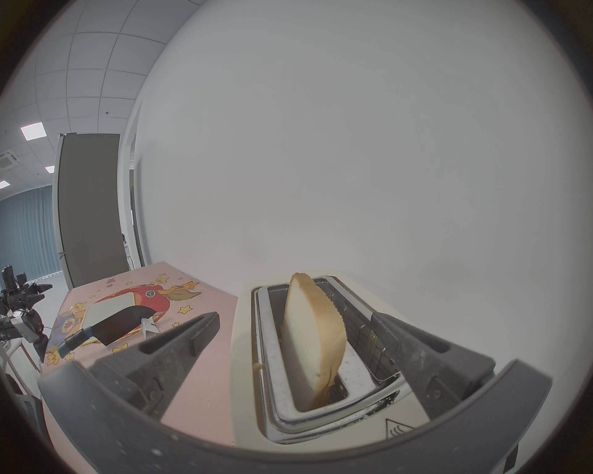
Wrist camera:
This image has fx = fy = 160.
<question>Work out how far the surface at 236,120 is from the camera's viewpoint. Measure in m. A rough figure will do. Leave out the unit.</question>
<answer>0.33</answer>
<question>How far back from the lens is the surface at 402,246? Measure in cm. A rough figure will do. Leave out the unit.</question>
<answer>21</answer>
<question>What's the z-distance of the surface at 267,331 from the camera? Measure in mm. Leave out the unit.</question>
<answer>105</answer>
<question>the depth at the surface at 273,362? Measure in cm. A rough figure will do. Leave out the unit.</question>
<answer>8</answer>
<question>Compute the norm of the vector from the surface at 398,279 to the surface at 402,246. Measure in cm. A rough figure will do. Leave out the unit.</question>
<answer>5</answer>
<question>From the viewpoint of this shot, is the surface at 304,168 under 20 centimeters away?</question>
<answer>no</answer>
